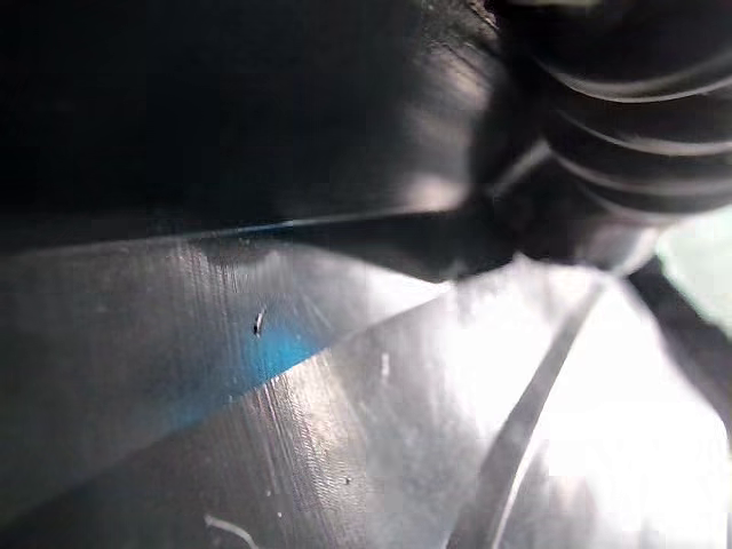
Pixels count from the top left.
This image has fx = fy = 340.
### Which is nearer to the camera, would you say: the spot at (675, 150) or the spot at (105, 525)?
The spot at (105, 525).

### Is the spot at (671, 119) less than 6.3cm away from where the picture was taken? Yes or no?
No.

### Camera distance of the spot at (72, 428)? No need to be exact.
9cm.

### How far away does the spot at (81, 285) sit from the point where this was shot? No need to be exact.
11cm.

### The spot at (653, 103) — depth? No need to be exact.
10cm.

### Depth to the spot at (42, 321), please. No need to be exact.
10cm.

### How far apart, point to point, are the spot at (671, 119) and the spot at (675, 150)? No need to be exact.
1cm.

